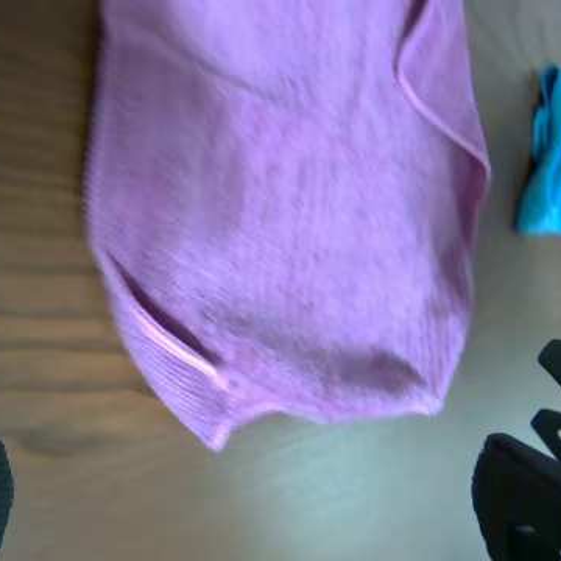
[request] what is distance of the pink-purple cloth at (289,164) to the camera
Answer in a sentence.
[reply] The estimated depth of the pink-purple cloth from the camera is 236 millimetres.
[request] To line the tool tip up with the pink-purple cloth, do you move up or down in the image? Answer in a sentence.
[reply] In the wrist camera image, pointing straight at the pink-purple cloth requires the gripper to move up.
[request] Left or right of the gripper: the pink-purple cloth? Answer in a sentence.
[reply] Relative to the end effector, the pink-purple cloth falls on the right.
